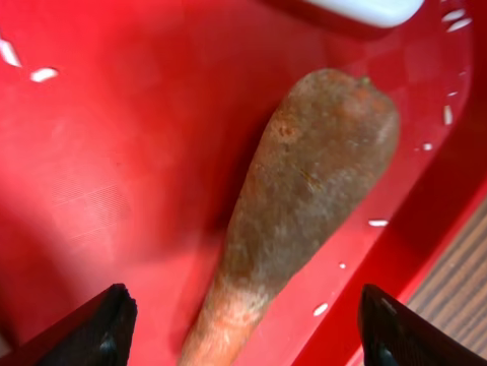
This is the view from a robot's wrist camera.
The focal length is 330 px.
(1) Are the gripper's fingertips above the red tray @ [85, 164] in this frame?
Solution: No.
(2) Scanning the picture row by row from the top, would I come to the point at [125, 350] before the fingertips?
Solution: No.
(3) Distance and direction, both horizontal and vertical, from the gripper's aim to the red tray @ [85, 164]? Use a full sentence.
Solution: The alignment correction needed for the red tray in the end effector's frame is 4.9 cm to the left and 3.3 cm up.
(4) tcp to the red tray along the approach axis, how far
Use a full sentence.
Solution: The along-axis distance from the fingertips to the red tray works out to 2.4 cm.
